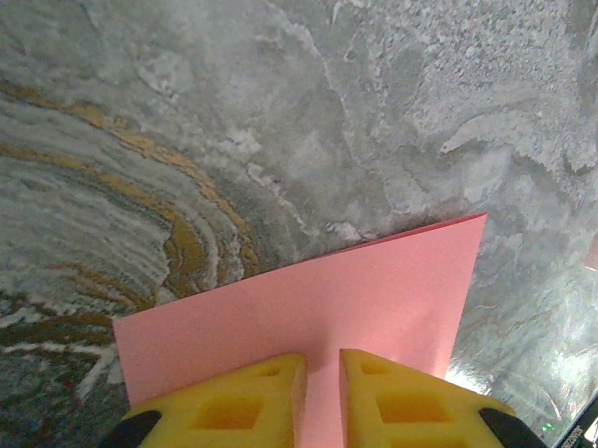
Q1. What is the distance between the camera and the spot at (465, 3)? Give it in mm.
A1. ~86 millimeters

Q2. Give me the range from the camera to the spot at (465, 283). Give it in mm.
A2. ~128 millimeters

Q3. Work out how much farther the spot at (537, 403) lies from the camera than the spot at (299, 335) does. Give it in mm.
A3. ~160 millimeters

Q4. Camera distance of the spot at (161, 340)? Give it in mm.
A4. ~68 millimeters

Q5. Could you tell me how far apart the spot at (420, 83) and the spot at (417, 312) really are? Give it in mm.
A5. ~65 millimeters

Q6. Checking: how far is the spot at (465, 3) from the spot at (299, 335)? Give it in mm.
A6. ~84 millimeters

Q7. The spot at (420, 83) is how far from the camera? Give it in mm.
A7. ~86 millimeters

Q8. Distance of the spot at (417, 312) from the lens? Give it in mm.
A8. ~115 millimeters

